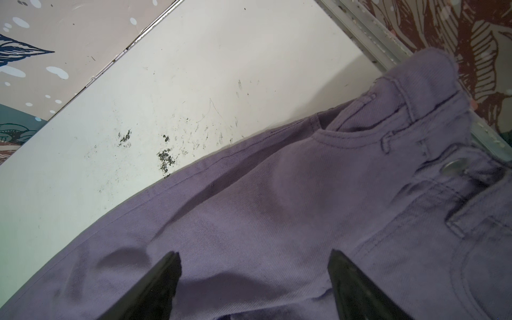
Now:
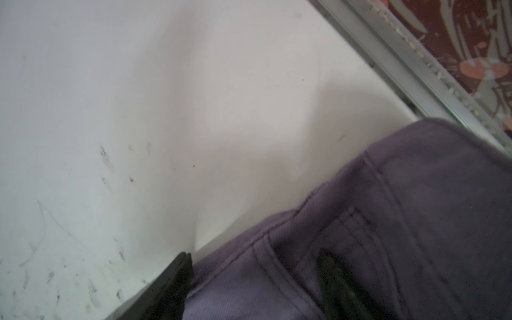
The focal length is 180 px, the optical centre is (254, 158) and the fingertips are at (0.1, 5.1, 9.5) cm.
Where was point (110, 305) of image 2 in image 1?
[226, 144]
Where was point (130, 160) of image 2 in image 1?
[249, 86]
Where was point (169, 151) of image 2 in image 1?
[266, 84]
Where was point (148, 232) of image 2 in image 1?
[249, 116]
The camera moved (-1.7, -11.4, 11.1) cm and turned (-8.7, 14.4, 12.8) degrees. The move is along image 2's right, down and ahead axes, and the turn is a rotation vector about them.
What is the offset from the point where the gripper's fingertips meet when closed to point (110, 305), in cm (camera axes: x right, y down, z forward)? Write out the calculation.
In image 1: (226, 144)
Lens distortion: small
With the camera's turn undone = (226, 144) rotated by (8.7, -14.4, -12.8) degrees = (170, 127)
Parallax in y = 127 - 305 = -178 px
Pixels from centre = 127 - 158 = -31 px
Depth = (focal length * move down - pixels from centre * move ahead) / parallax = (180 * (-11.4) - (-31) * 11.1) / (-178) = (-2052 - (-344.1)) / (-178) = -1707.9 / (-178) = 9.6 cm
Right of the camera ≈ -7.7 cm
Down from the camera ≈ 7.3 cm
From the fingertips = (right, down, depth) - fingertips = (-7.7, 7.3, 9.6) - (0.1, 5.1, 9.5) = (-7.8, 2.2, 0.1) cm
Is that point where the fingertips would close? no
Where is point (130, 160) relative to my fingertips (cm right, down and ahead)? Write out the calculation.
In image 1: (249, 86)
Lens distortion: small, but non-square pixels can throw off triangulation
Depth ≈ 10.1 cm
Right of the camera = (x - centre x) * depth / focal length = (130 - 254) * 10.1 / 180 = -7.0 cm
Down from the camera = (y - centre y) * depth / focal length = (160 - 158) * 10.1 / 180 = 0.1 cm
From the fingertips = (right, down, depth) - fingertips = (-7.0, 0.1, 10.1) - (0.1, 5.1, 9.5) = (-7.1, -5.0, 0.6) cm
Is that point where the fingertips would close? no
